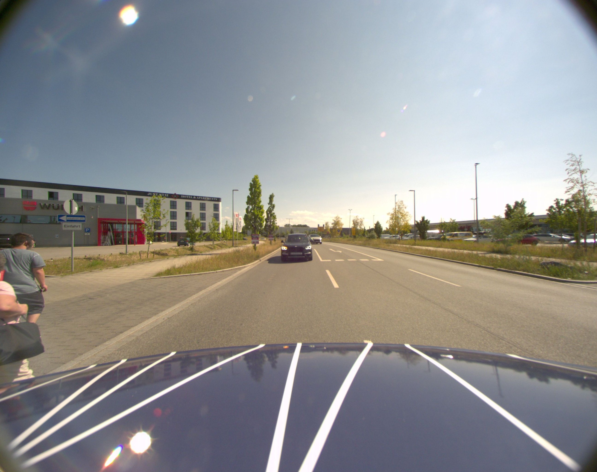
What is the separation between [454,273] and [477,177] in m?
25.9

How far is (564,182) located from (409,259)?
10.7m

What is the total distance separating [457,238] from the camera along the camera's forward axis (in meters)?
35.0

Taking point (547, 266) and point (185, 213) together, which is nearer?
point (547, 266)

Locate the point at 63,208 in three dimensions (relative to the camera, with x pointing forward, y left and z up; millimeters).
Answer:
(30663, 34525, 4404)

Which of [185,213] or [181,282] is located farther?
[185,213]

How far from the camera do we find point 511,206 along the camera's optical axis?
22126mm

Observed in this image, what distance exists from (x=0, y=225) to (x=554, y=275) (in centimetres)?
5273

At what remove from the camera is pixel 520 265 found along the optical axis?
8.68 m

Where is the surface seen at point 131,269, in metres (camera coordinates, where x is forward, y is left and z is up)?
(10.15, 8.14, -1.48)

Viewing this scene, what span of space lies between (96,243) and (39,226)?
6.45 meters

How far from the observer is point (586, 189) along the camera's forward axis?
1232cm

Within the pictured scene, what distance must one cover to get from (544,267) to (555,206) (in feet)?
118

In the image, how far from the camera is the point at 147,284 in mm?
7271

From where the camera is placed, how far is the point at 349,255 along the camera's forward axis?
1563 centimetres

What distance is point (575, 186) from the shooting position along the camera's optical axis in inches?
505

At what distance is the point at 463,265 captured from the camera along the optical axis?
36.0 feet

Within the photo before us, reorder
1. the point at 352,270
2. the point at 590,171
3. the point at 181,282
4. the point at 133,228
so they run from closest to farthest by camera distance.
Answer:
the point at 181,282 < the point at 352,270 < the point at 590,171 < the point at 133,228

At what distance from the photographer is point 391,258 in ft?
47.8

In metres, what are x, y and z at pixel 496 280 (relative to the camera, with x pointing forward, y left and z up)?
(7.60, -7.13, -1.53)

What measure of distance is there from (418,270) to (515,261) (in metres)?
3.84

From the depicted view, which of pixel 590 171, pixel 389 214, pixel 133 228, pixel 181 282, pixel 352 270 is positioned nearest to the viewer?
pixel 181 282

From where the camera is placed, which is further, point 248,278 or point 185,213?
point 185,213
